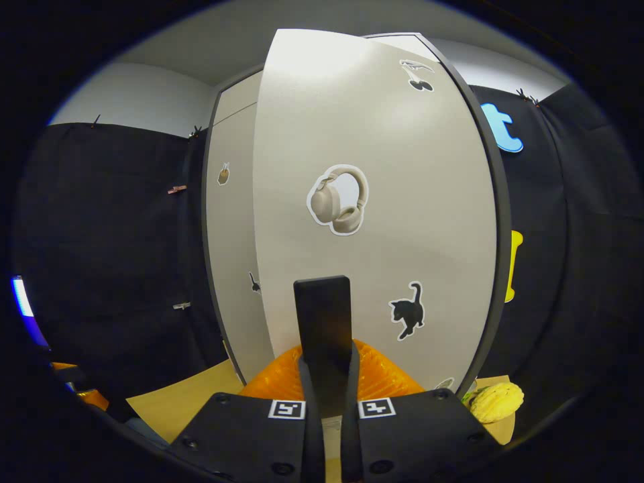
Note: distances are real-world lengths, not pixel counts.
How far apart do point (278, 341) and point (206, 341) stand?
1.084 meters

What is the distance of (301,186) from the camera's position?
0.130 m

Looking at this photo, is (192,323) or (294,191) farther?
(192,323)

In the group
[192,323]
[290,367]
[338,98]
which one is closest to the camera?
[290,367]

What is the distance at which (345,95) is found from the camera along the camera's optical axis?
12.0 cm

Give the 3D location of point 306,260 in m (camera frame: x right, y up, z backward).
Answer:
(-0.009, -0.014, -0.133)

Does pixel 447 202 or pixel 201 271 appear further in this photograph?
pixel 201 271

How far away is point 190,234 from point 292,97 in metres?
1.031

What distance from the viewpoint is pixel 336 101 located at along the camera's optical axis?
4.75 inches

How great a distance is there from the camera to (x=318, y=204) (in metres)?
0.130

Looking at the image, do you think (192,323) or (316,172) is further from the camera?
(192,323)

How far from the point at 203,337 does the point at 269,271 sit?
1104mm

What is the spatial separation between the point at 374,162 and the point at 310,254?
3.09 inches

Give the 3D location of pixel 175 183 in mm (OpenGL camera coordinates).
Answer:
(-781, 354, -911)

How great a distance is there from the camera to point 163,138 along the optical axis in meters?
0.871

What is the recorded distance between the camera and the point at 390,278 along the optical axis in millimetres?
133

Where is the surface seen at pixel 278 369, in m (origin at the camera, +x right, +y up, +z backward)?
(-0.023, -0.075, -0.091)

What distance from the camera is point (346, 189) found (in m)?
0.128

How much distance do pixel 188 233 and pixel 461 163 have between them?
1.112 metres

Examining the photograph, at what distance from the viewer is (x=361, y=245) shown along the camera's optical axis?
0.131 m

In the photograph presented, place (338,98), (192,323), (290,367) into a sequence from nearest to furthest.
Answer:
(290,367), (338,98), (192,323)

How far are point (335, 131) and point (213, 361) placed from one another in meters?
1.288

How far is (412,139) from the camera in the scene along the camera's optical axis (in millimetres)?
124
